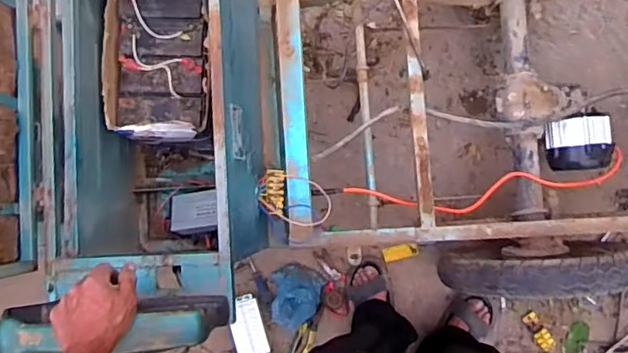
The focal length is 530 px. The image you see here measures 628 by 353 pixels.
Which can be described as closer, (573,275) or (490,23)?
(573,275)

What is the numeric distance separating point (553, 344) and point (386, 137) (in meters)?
0.710

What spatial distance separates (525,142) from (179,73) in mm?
768

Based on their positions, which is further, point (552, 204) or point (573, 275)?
point (552, 204)

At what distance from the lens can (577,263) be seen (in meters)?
0.996

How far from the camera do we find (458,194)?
1.415 m

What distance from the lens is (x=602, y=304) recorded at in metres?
1.400

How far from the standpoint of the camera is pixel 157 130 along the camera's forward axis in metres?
1.064

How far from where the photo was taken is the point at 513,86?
3.871 ft

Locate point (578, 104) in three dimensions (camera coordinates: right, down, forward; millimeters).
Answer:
(578, -158, 1154)

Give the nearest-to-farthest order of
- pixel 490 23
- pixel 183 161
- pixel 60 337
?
pixel 60 337 → pixel 183 161 → pixel 490 23

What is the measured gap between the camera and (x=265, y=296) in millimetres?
1515

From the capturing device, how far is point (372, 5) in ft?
4.886

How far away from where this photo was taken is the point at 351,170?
1.516 m

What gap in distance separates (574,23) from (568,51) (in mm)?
73

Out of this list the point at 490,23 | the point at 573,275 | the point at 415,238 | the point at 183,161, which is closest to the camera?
the point at 573,275

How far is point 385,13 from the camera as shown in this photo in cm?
148.7

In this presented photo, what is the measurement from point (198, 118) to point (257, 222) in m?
0.246

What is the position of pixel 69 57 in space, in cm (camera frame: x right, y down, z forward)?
(-45.1, -21.9, 99.8)

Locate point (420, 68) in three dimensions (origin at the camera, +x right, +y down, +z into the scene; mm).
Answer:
(226, -229, 1128)

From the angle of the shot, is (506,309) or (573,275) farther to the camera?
(506,309)

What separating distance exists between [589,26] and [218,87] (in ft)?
3.470

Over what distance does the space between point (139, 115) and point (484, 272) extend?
2.512ft
